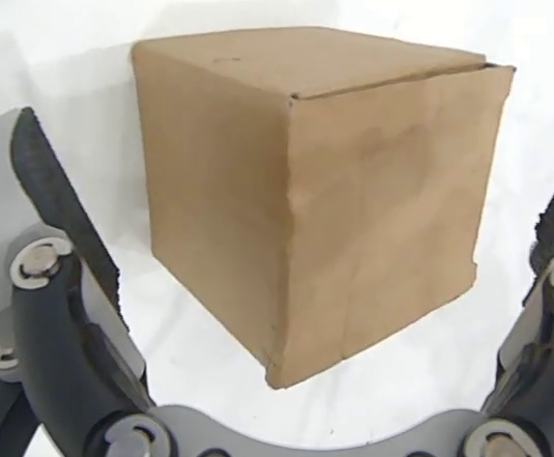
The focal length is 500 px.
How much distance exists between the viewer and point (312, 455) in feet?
0.219

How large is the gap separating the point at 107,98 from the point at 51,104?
0.017 metres

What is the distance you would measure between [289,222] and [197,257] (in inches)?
2.06

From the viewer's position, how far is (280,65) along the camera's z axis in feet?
0.402

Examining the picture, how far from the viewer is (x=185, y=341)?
223 millimetres

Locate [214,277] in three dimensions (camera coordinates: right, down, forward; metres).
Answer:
(-0.018, 0.014, 0.152)

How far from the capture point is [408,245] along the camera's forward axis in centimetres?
14.5

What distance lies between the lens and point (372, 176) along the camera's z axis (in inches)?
4.83

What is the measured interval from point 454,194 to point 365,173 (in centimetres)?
4.2

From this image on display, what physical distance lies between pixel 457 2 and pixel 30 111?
230mm

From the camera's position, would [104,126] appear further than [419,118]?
Yes

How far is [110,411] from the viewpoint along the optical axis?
74mm

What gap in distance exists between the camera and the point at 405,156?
12.7 cm

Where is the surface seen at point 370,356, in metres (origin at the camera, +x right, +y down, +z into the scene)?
(0.059, 0.080, 0.328)

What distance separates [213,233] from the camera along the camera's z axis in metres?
0.144

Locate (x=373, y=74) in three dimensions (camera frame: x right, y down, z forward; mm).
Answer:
(23, -37, 115)

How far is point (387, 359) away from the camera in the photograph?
1.132ft

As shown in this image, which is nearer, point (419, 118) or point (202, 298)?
point (419, 118)

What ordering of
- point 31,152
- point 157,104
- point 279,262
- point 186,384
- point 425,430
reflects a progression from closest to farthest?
point 425,430
point 31,152
point 279,262
point 157,104
point 186,384

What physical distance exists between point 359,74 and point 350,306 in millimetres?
63

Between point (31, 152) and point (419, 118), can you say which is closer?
point (31, 152)

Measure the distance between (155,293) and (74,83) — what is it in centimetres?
8.8

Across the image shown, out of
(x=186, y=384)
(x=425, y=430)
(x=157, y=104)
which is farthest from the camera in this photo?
(x=186, y=384)
